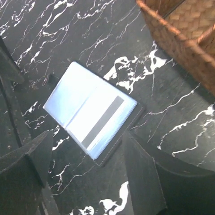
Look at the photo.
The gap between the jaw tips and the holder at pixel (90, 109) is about 5 inches.
